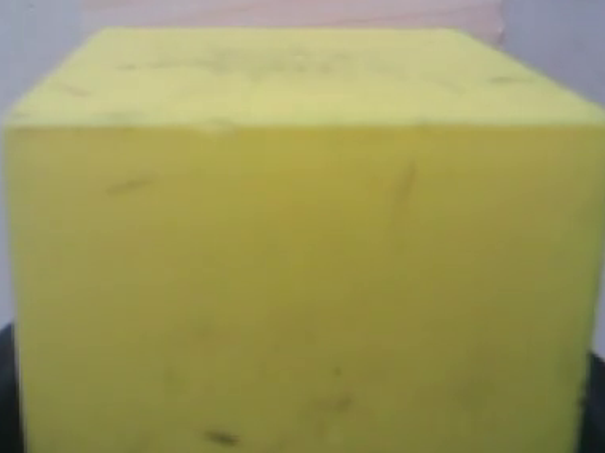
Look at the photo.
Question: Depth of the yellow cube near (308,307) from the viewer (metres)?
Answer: 0.072 metres

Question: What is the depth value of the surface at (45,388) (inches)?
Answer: 2.9 inches

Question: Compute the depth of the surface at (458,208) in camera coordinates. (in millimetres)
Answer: 70 millimetres

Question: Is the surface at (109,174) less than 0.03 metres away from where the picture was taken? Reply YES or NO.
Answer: NO

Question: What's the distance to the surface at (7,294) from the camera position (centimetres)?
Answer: 25.7 centimetres

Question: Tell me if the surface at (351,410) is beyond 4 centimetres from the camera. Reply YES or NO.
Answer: YES

